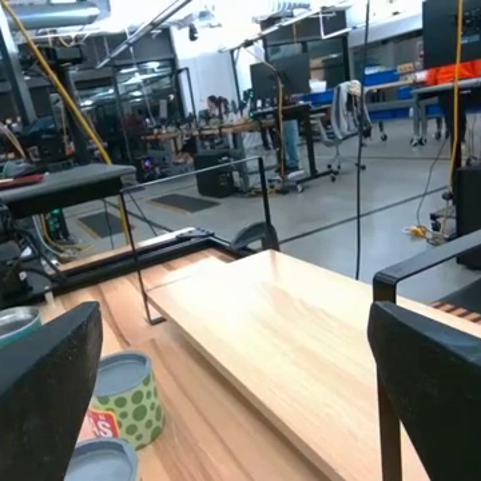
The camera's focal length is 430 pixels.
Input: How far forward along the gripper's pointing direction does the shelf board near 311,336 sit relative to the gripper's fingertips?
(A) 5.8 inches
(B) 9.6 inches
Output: B
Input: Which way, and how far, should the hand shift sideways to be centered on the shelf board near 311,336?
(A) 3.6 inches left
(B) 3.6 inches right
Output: B
